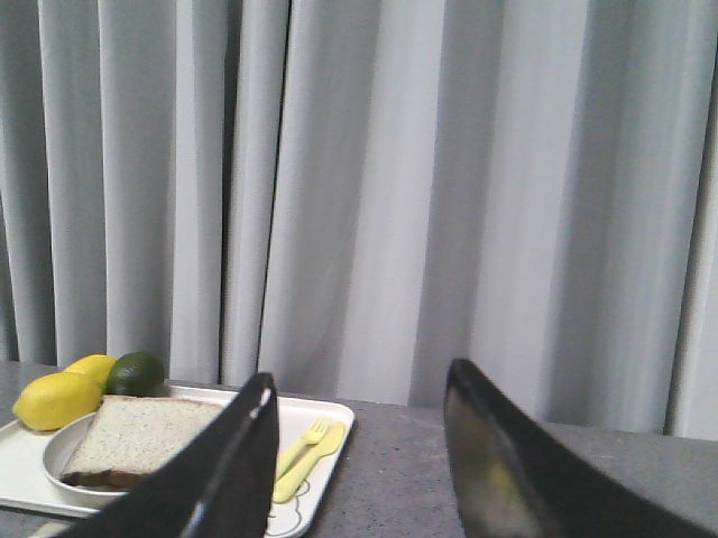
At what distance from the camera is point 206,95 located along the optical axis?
725mm

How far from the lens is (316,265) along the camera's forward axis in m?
0.774

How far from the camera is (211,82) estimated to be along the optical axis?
28.63 inches

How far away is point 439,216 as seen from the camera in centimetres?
72.7

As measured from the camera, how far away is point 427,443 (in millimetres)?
650

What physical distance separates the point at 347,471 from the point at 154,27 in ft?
2.053

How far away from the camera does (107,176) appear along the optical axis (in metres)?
0.767

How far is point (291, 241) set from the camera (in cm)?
74.4

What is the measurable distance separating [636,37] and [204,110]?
0.548 meters

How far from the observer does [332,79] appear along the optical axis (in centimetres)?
72.4

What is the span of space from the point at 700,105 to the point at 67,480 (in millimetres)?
771

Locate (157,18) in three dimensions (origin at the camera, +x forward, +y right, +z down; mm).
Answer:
(757, -269, -323)

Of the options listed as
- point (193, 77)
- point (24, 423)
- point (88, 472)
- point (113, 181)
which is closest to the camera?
point (88, 472)

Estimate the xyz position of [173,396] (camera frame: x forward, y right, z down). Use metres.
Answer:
(0.736, -0.242, 0.186)

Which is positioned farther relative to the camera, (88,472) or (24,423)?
(24,423)

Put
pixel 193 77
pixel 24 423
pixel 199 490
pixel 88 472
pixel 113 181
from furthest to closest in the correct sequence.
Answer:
1. pixel 113 181
2. pixel 193 77
3. pixel 24 423
4. pixel 88 472
5. pixel 199 490

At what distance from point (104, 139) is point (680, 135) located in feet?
2.401

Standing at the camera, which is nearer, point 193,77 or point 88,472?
point 88,472

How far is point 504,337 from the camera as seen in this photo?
75.8cm

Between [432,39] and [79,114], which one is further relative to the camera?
[79,114]

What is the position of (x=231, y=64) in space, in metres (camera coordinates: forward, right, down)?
(0.743, -0.166, -0.257)

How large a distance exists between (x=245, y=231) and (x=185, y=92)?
0.194 m

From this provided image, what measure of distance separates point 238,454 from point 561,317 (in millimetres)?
705
